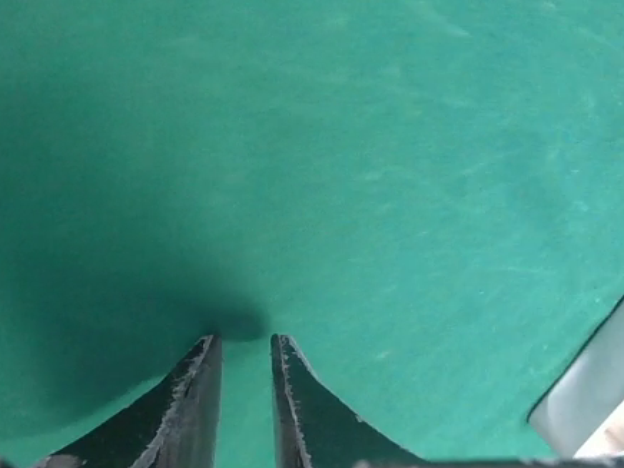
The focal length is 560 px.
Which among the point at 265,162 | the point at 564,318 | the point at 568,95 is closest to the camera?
the point at 265,162

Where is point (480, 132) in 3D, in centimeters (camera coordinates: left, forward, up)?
(-4.3, 14.6, 2.6)

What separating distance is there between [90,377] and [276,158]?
0.068 metres

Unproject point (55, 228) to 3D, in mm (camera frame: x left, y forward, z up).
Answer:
(49, 103, 1)

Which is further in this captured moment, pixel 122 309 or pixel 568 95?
pixel 568 95

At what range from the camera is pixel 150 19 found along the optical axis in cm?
9.1

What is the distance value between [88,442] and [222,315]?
63 mm

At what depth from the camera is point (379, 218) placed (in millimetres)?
146

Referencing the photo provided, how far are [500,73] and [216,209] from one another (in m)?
0.077

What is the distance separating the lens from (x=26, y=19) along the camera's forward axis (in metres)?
0.082

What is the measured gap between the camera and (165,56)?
96mm

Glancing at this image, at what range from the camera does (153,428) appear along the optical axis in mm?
83

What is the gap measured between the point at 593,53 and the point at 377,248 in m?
0.076

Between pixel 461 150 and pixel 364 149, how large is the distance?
3.2 cm

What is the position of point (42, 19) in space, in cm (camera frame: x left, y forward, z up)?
(4.1, 8.3, 3.3)

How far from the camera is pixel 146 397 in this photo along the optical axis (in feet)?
0.319

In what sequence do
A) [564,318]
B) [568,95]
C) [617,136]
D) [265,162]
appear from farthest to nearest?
[564,318], [617,136], [568,95], [265,162]

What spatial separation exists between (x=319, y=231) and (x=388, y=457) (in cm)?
7.0

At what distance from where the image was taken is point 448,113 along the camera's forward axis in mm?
137

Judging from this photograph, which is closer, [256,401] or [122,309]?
[122,309]

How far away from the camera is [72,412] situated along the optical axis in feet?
0.437

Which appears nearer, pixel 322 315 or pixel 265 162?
pixel 265 162

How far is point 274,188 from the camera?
0.404ft
